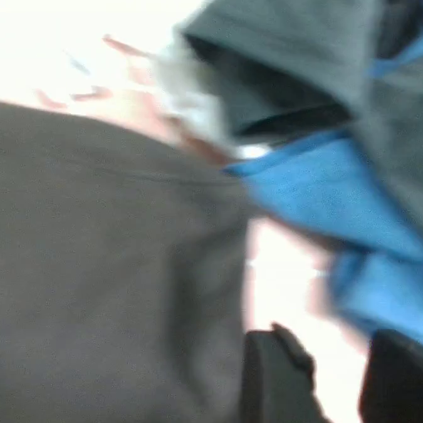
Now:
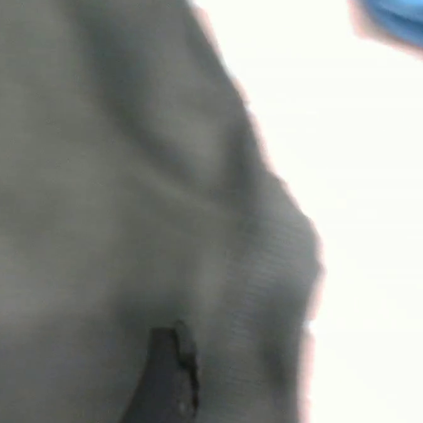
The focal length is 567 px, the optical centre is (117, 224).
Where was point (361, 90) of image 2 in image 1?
[324, 347]
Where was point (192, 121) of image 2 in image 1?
[215, 328]
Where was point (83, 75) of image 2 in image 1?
[156, 272]
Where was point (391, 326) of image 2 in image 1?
out of view
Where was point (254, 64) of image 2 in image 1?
[265, 306]
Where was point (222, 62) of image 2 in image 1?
[246, 297]
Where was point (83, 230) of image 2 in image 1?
[120, 376]
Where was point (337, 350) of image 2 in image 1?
out of view
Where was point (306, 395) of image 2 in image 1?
out of view
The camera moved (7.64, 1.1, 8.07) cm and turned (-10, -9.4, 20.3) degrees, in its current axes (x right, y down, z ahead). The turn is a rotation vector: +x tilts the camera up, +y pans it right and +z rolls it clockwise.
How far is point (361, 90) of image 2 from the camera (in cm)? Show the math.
Match in image 1: (324, 347)
Lens distortion: small
With the camera's turn undone = (324, 347) rotated by (10, 9.4, -20.3) degrees = (448, 152)
Disparity in x = 448 − 361 = 87 px
Pixels from centre = 448 − 117 = 331 px
Depth = (focal length × move right − pixels from centre × move ahead) ÷ disparity = (567 × 7.64 − 331 × 8.07) ÷ 87 = (4331.88 − 2671.17) ÷ 87 = 1660.71 ÷ 87 = 19.1 cm
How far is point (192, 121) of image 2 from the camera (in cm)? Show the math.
Match in image 1: (215, 328)
Lens distortion: small
With the camera's turn undone = (215, 328) rotated by (10, 9.4, -20.3) degrees = (325, 174)
Disparity in x = 325 − 192 = 133 px
Pixels from centre = 325 − 117 = 208 px
Depth = (focal length × move right − pixels from centre × move ahead) ÷ disparity = (567 × 7.64 − 208 × 8.07) ÷ 133 = (4331.88 − 1678.56) ÷ 133 = 2653.32 ÷ 133 = 19.9 cm
